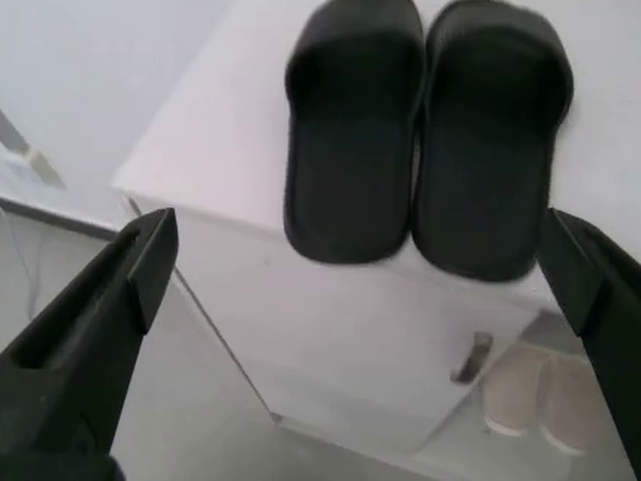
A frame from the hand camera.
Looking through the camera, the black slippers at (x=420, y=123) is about 320 millimeters away.
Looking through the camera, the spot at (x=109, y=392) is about 89 millimeters away.
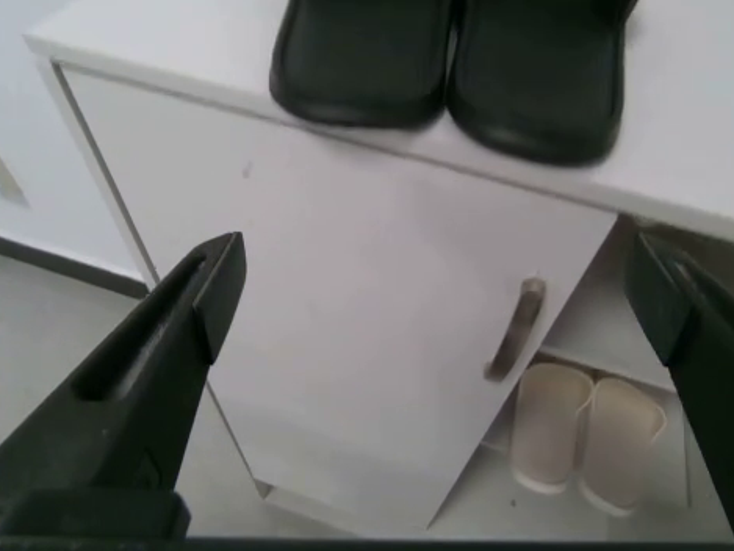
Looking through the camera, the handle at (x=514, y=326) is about 280 millimeters away.
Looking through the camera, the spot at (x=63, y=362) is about 1015 millimeters away.
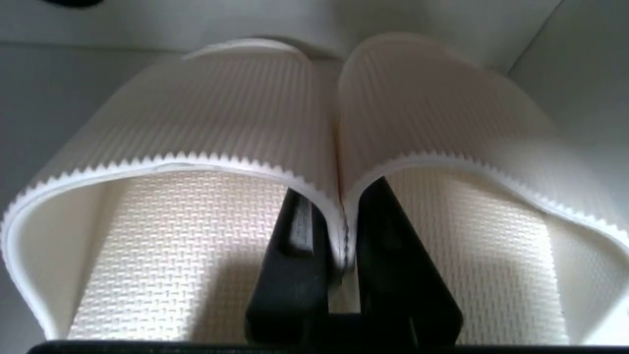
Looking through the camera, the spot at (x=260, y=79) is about 121 millimeters away.
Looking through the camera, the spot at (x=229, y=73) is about 123 millimeters away.
